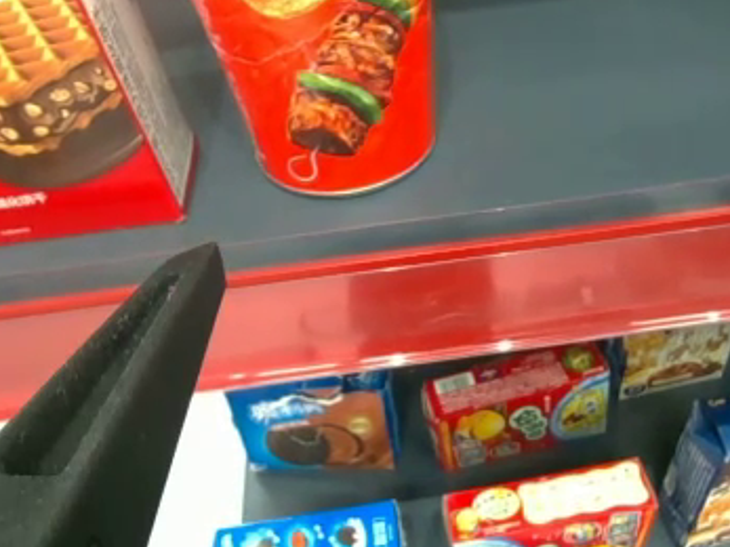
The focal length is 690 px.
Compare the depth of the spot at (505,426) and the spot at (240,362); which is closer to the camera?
the spot at (240,362)
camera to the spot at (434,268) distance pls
21.5 cm
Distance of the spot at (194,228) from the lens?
23.7 cm
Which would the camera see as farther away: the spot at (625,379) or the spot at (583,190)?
the spot at (625,379)
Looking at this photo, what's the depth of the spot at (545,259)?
21.3 cm
